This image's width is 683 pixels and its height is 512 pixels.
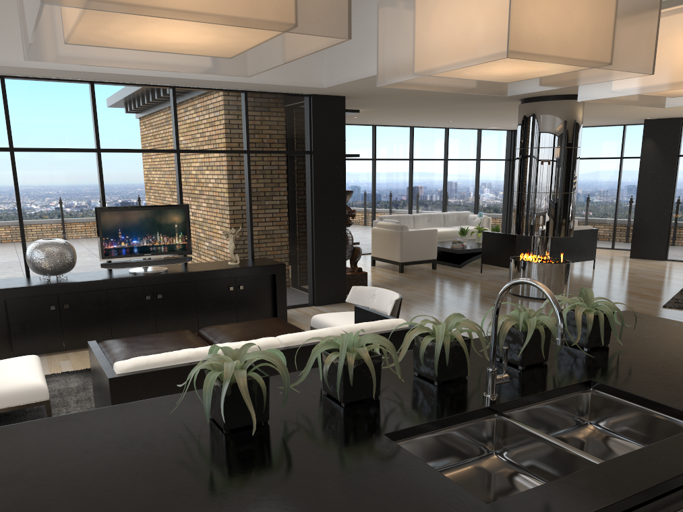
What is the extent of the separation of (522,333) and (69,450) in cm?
155

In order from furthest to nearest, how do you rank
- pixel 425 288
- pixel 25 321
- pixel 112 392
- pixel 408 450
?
pixel 425 288 > pixel 25 321 > pixel 112 392 > pixel 408 450

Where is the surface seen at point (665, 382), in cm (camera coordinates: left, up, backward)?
(-113, -44, -204)

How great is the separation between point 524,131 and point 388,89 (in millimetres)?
2213

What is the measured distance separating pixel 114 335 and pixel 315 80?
3.64 m

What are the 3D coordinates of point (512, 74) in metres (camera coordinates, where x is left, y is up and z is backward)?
(-0.51, 0.54, -1.84)

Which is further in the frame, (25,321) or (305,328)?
(305,328)

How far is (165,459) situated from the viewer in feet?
4.93

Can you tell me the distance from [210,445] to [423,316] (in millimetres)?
6034

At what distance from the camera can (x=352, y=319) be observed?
547 centimetres

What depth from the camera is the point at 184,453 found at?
154 cm

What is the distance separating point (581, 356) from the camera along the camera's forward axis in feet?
7.67

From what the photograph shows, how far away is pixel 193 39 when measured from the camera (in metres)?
1.33

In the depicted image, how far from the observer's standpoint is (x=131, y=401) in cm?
313

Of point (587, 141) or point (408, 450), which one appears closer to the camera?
point (408, 450)

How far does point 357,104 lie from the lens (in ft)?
29.1

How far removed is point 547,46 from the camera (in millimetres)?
1459

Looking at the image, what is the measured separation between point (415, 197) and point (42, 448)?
12528 millimetres

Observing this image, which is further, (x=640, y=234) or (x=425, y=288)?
(x=640, y=234)

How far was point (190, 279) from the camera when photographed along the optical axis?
647cm

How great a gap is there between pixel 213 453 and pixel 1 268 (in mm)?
5740

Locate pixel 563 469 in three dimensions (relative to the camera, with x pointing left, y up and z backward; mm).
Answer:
(-629, -601, -1632)

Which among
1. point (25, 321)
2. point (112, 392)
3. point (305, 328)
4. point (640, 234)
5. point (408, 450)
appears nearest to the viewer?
point (408, 450)
